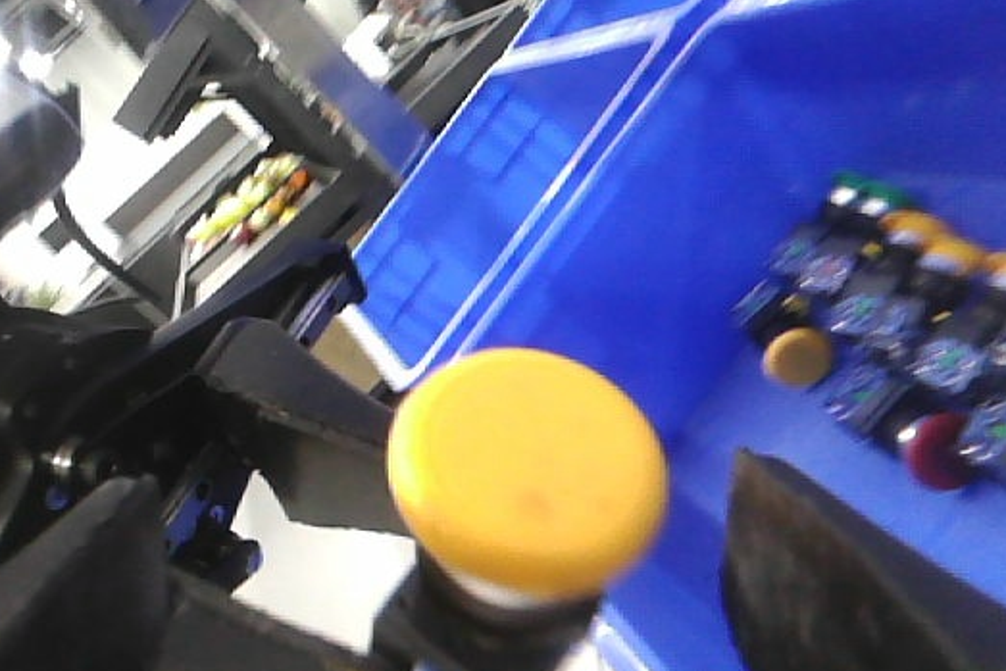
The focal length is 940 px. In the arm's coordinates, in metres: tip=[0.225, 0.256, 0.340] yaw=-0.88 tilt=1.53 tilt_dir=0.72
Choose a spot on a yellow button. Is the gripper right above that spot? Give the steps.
Yellow button: pixel (528, 472)
Spot straight below the gripper: (472, 561)
Gap right in the image ≈ 0.010 m
Gap up in the image ≈ 0.010 m
Image right, in the arm's axes = (cos(yaw), sin(yaw)) = (cos(-0.88), sin(-0.88)) = (0.637, -0.771)
Image up, in the arm's axes = (-sin(yaw), cos(yaw)) = (0.771, 0.637)
Move = gap right × image right + gap up × image up = 0.010 × (0.637, -0.771) + 0.010 × (0.771, 0.637) = (0.014, -0.001) m
New position = tip + move = (0.225, 0.256) + (0.014, -0.001) = (0.239, 0.255) m
Distance to move = √(0.014² + (-0.001)²) = 0.014 m
Lined up (within 0.02 m)? 0.014 < 0.02, so yes
